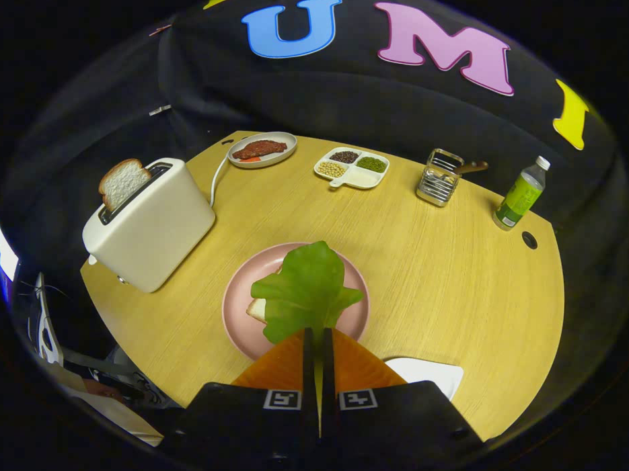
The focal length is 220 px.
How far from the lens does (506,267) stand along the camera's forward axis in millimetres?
297

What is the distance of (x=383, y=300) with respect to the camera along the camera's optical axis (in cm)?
29.2

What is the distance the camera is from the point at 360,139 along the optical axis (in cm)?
59.9

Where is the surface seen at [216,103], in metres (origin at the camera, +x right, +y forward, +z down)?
(-0.396, 0.669, -0.619)

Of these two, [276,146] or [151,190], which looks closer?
[151,190]

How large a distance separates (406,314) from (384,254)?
0.116m

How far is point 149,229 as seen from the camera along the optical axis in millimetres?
260

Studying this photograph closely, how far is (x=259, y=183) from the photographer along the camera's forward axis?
1.623 ft

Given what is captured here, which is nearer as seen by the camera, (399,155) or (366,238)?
(366,238)

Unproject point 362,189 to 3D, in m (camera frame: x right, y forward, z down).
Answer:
(0.100, 0.452, -0.114)

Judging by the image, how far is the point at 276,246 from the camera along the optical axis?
0.326 metres

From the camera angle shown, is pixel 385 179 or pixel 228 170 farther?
pixel 228 170

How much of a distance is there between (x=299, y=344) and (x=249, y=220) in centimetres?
33.6

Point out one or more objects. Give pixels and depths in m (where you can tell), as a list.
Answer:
- bread (256, 309): 0.260 m
- white tray (432, 373): 0.204 m
- divided dish (352, 168): 0.479 m
- lettuce leaf (305, 292)

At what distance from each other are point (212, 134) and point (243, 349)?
39.12 inches

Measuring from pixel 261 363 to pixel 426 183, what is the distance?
1.475 ft

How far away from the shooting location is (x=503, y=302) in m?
0.256

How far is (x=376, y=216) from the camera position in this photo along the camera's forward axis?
1.306 ft
